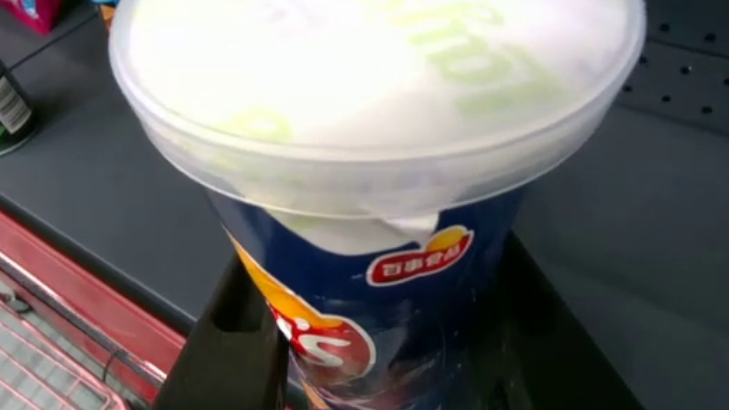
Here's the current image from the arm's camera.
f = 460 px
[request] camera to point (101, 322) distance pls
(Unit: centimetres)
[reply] Approximately 28 centimetres.
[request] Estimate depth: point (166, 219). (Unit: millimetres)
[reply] Approximately 285 millimetres.
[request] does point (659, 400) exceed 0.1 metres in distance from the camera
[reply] Yes.
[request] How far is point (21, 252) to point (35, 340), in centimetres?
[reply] Approximately 110 centimetres.
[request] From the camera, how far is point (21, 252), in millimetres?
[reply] Approximately 303 millimetres.
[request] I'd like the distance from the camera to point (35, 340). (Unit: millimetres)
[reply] Approximately 1154 millimetres.
